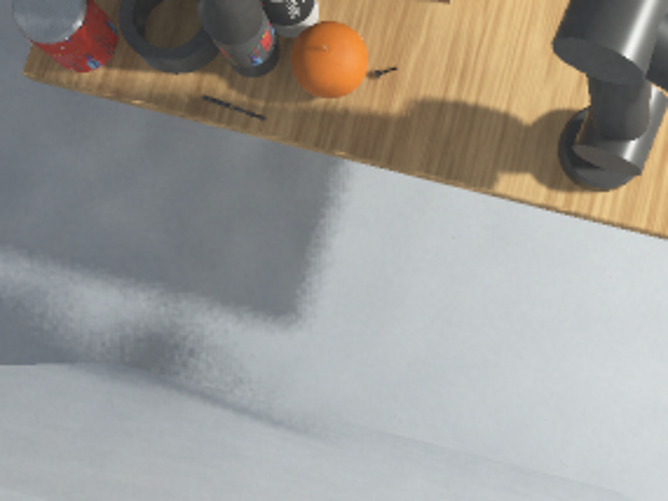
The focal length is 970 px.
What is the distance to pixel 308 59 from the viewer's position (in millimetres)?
1004

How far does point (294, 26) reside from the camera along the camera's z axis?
41.28 inches

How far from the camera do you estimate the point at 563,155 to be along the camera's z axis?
100.8 cm

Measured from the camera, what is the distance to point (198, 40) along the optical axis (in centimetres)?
104.3

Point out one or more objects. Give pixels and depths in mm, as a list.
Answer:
- can (64, 22): 992 mm

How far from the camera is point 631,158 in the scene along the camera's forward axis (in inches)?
34.66

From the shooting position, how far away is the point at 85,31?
3.317 feet
